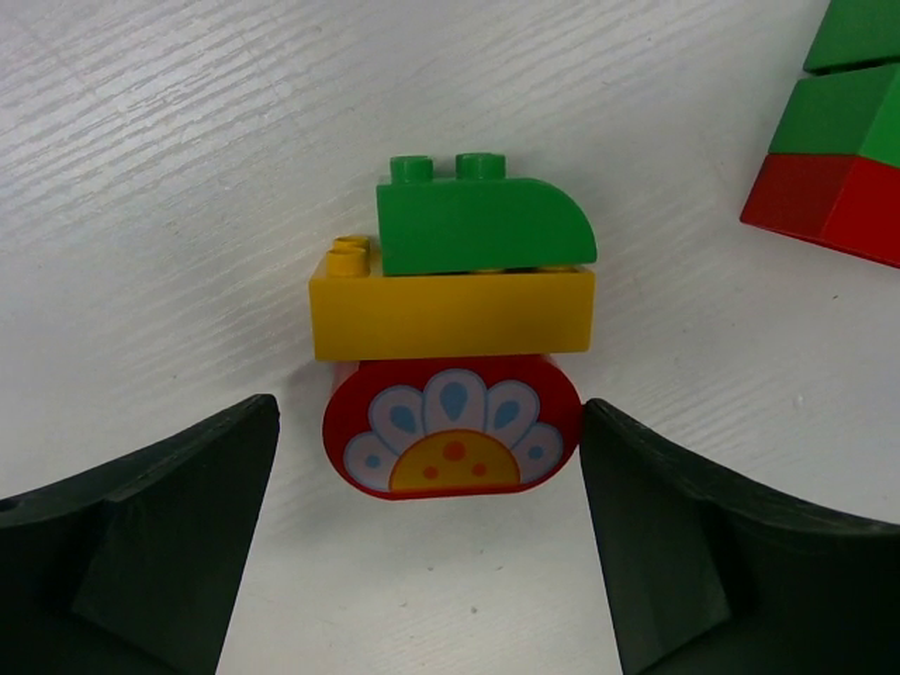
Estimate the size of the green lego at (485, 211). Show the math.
Physical size ≈ 4.3 cm
Edge pixels: (379, 216), (580, 208)
Size in pixels = √((580 − 379)² + (216 − 208)²) = 201 px
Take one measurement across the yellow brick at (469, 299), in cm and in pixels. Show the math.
Physical size ≈ 6.2 cm
Edge pixels: (310, 299), (592, 299)
Size in pixels = 592 − 310 = 282 px
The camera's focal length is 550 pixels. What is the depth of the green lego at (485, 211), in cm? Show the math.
Distance = focal length × physical size / size in pixels = 550 × 4.3 / 201 = 11.8 cm
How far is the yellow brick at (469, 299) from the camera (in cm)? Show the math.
Distance = focal length × physical size / size in pixels = 550 × 6.2 / 282 = 12.1 cm
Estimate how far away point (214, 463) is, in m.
0.11
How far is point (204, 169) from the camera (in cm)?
13.5
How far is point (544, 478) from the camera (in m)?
0.14
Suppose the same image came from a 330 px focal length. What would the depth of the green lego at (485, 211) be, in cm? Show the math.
Distance = focal length × physical size / size in pixels = 330 × 4.3 / 201 = 7.1 cm
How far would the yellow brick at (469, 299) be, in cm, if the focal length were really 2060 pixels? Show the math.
Distance = focal length × physical size / size in pixels = 2060 × 6.2 / 282 = 45.3 cm
